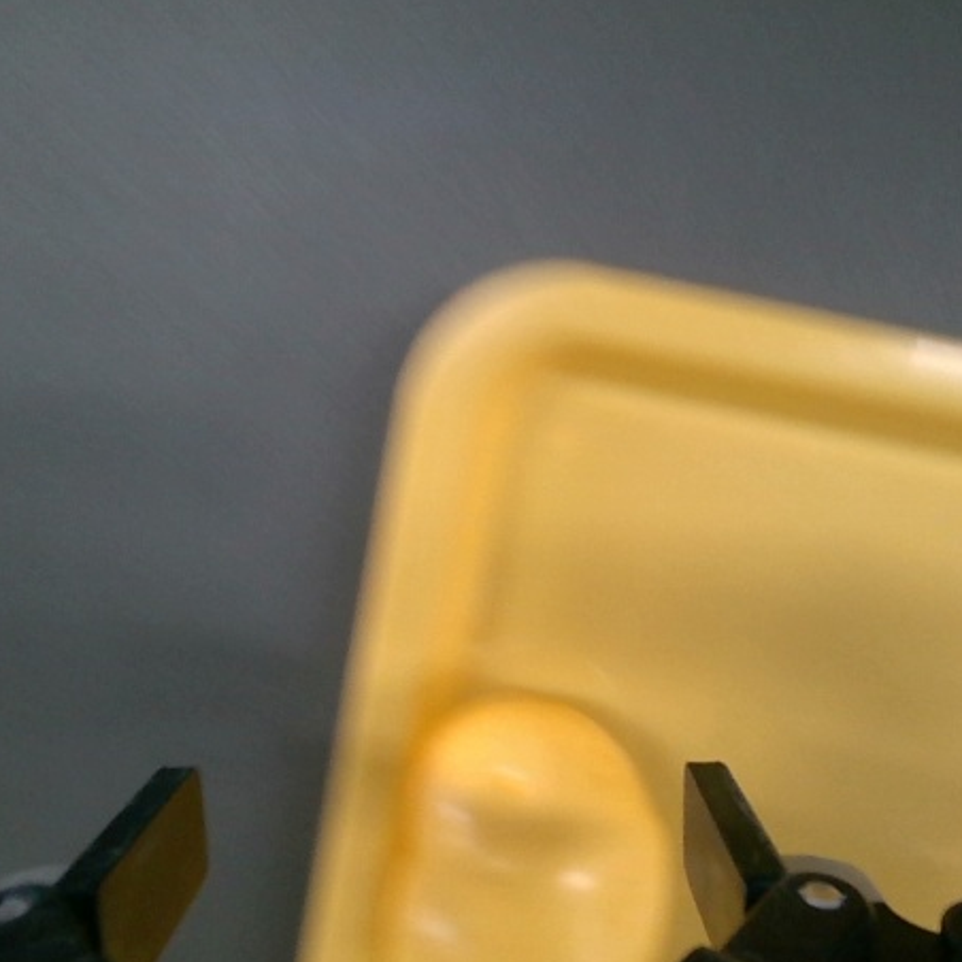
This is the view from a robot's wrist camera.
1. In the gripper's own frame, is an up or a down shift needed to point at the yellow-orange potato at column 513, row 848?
Down.
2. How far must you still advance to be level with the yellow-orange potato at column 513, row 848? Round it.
3 centimeters forward.
